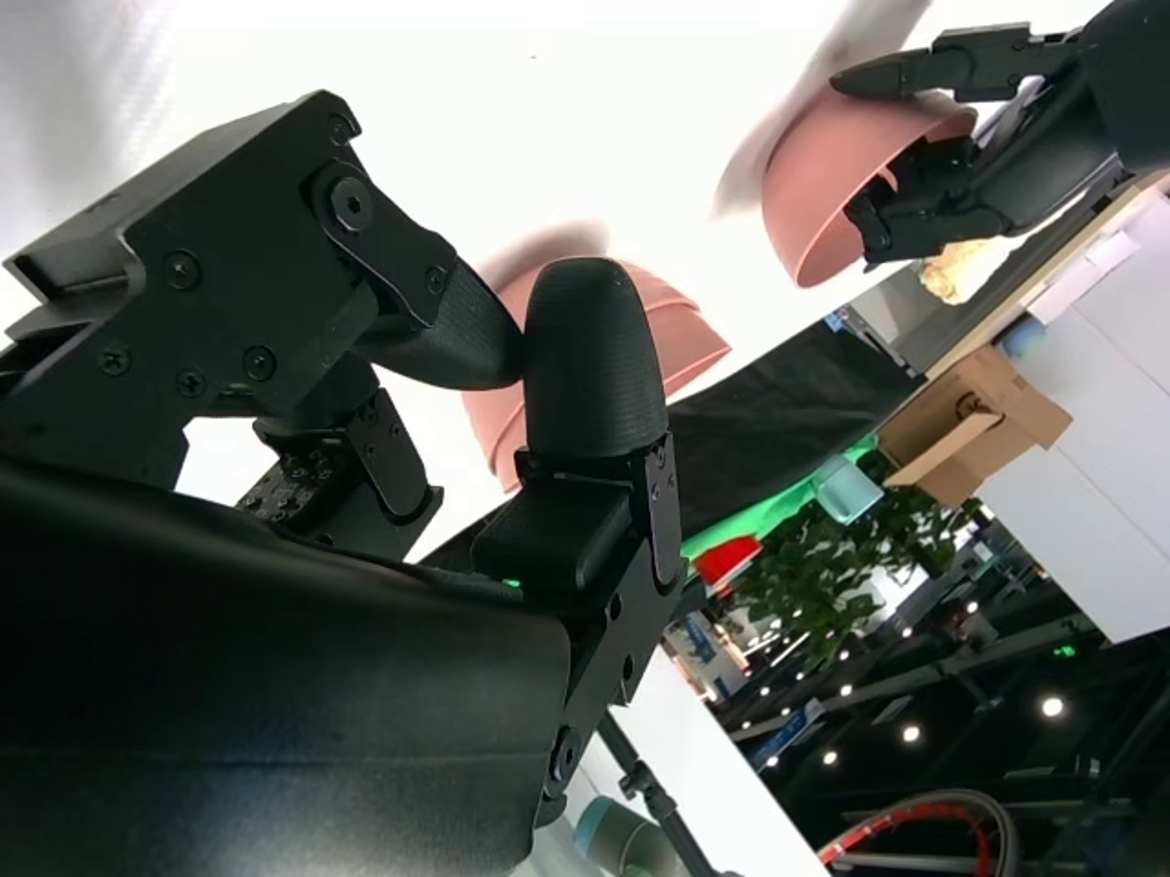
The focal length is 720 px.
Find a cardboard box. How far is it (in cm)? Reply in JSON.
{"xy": [977, 415], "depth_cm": 184.7}
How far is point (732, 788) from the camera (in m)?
1.776
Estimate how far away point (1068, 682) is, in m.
3.708
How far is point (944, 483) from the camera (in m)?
2.062
